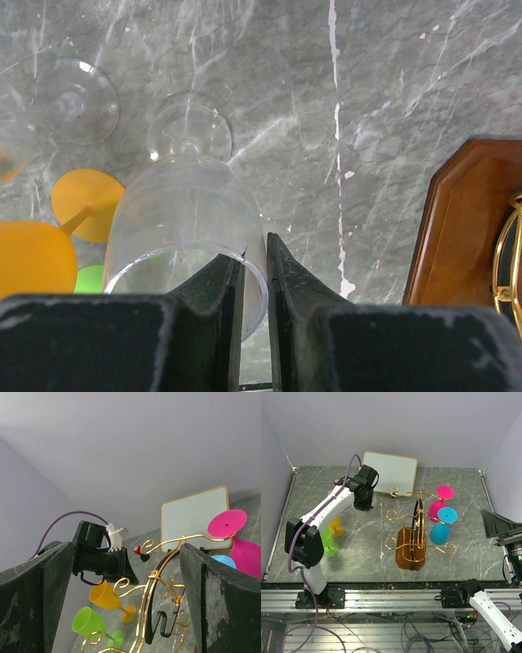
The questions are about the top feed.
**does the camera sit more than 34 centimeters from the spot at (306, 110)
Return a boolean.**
false

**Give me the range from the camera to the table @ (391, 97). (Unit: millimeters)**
Around 261 millimeters.

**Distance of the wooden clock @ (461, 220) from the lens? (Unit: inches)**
Maybe 11.3 inches.

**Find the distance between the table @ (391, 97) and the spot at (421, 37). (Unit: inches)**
It comes to 1.9 inches.

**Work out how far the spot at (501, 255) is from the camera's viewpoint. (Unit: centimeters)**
The depth is 28.8 centimeters.

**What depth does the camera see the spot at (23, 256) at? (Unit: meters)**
Approximately 0.170 meters.

